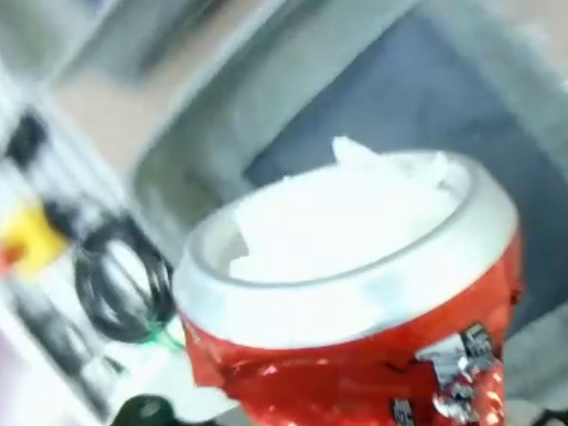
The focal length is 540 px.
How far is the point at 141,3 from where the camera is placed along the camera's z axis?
264 millimetres

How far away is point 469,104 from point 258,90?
0.128 m

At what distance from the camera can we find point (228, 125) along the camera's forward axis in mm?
343

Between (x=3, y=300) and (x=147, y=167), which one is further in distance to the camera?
(x=3, y=300)

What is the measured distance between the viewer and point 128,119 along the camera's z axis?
0.392 metres

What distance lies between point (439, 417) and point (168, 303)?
0.500m

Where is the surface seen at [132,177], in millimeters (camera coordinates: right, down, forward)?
(-85, -20, 296)

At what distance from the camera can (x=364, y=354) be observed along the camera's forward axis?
105 mm

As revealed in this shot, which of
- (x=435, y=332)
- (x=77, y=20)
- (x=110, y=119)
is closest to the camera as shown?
(x=435, y=332)

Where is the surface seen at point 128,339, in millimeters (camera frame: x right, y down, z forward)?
(-186, 146, 611)

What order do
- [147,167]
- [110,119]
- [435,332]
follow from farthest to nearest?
[110,119], [147,167], [435,332]

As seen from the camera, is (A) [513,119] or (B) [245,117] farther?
(B) [245,117]

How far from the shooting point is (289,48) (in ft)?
1.028

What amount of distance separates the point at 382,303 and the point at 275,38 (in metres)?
0.235

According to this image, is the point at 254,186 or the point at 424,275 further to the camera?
the point at 254,186

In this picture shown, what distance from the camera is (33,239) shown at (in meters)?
0.583

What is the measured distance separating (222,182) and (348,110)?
0.320 feet

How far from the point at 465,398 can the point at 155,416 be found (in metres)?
0.068

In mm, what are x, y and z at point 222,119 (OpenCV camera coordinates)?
(-40, -59, 340)

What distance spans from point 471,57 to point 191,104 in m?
0.158

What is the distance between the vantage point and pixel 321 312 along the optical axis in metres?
0.107

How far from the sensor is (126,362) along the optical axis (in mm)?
628

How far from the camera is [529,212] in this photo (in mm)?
303
